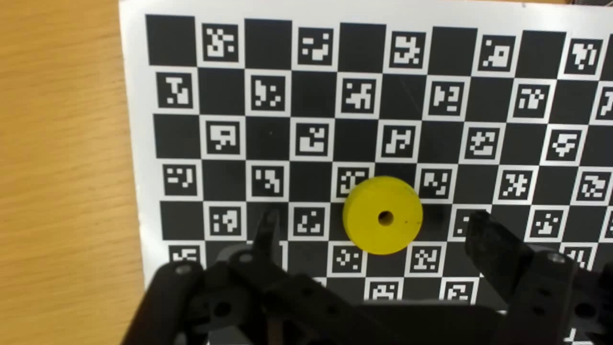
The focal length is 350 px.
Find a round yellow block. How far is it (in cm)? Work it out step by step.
Position in the image: (381, 209)
Endpoints: (343, 215), (422, 215)
Size in the image = 422 − 343 = 79 px
Actual size ≈ 3.6 cm
Depth = focal length × actual size ÷ size in the image = 350 × 3.6 ÷ 79 = 15.9 cm
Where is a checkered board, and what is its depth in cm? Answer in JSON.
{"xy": [299, 98], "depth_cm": 15.1}
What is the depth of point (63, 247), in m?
0.175
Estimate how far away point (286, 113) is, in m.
0.153
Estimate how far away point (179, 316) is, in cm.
8.9
